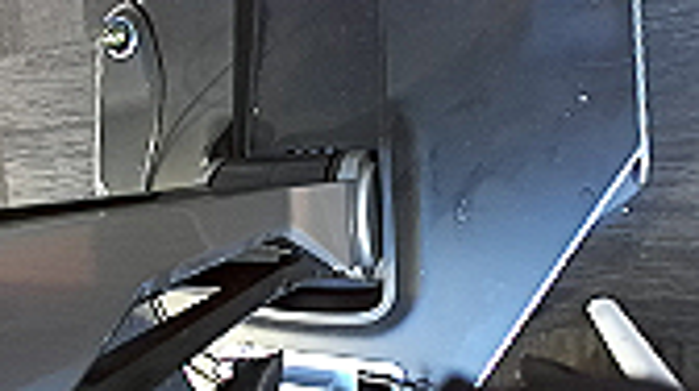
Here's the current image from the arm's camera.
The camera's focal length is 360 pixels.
Prompt: Give me the depth of pixel column 314, row 322. [cm]
Response: Maybe 39.4 cm.

Prompt: Give me the depth of pixel column 555, row 226. [cm]
Response: Maybe 33.7 cm.

Prompt: Give me the depth of pixel column 634, row 81. [cm]
Response: Maybe 32.2 cm.

Prompt: Give me the depth of pixel column 588, row 201. [cm]
Response: Maybe 33.0 cm.

Prompt: Give me the depth of pixel column 247, row 51. [cm]
Response: Maybe 46.7 cm.

